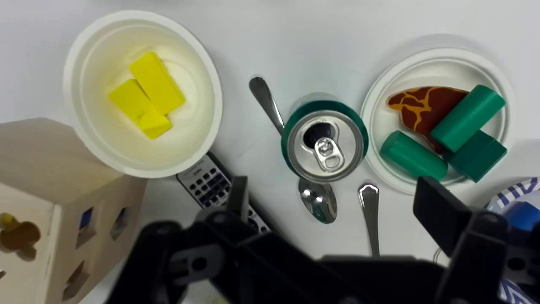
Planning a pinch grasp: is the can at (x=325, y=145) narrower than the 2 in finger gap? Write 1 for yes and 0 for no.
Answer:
0
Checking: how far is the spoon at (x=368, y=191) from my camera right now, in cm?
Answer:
33.9 cm
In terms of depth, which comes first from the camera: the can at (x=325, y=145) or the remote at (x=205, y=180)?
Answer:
the can
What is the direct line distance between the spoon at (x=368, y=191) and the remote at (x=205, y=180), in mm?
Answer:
180 mm
